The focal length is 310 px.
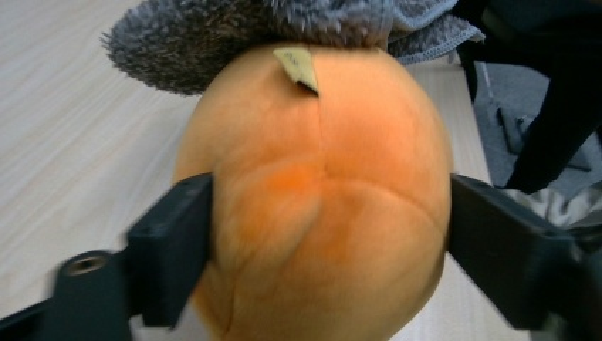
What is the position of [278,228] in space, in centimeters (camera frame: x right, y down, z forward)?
(-0.5, 1.3, 7.0)

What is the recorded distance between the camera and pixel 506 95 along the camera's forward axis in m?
1.447

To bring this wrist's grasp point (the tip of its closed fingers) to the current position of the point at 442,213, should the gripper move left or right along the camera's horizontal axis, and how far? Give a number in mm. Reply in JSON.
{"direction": "right", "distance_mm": 29}

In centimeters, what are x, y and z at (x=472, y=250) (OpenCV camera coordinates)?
(4.5, 2.1, 8.0)

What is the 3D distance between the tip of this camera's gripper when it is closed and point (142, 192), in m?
0.131

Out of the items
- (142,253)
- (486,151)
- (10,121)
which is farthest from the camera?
(486,151)

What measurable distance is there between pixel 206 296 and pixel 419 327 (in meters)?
0.116

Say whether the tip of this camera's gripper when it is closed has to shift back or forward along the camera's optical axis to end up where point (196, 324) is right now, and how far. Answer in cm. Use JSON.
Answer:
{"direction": "forward", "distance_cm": 3.0}

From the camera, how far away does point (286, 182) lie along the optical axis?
73 millimetres

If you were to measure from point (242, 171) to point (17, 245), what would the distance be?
0.164 metres

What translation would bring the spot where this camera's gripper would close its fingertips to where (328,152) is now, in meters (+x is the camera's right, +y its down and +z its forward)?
(-0.003, -0.012, -0.040)

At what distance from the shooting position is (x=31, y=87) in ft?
0.802

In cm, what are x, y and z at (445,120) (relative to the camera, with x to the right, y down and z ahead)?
(12.1, -4.3, 25.9)

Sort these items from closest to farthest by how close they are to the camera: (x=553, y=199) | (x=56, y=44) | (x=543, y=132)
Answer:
(x=56, y=44) < (x=553, y=199) < (x=543, y=132)

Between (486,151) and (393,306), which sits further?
(486,151)

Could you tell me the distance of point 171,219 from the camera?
0.209 ft

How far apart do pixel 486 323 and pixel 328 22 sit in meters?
0.162

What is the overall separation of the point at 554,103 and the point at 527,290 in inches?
18.04

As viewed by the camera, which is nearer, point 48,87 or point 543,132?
point 48,87

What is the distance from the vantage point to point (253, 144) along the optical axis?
0.079 metres

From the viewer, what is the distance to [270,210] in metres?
0.071

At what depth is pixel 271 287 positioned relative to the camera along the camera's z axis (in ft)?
0.238

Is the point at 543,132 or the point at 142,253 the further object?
the point at 543,132

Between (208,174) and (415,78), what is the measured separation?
266 mm

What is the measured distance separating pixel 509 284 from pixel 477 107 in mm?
1545

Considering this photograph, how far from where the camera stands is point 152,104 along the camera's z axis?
0.795 feet

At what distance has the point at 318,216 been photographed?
7.1 centimetres
